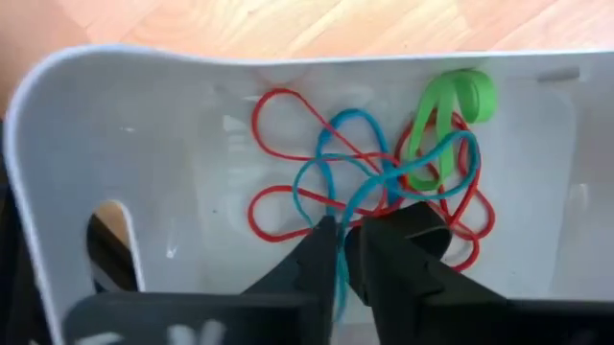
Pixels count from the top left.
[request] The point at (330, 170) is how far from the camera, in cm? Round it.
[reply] It's 15 cm away.
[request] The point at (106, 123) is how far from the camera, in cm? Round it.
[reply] It's 9 cm away.
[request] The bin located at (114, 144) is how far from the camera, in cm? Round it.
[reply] It's 9 cm away.
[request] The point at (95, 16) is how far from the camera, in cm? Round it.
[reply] It's 13 cm away.
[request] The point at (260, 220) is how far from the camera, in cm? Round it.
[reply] It's 15 cm away.
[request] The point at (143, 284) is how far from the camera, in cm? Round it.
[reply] It's 11 cm away.
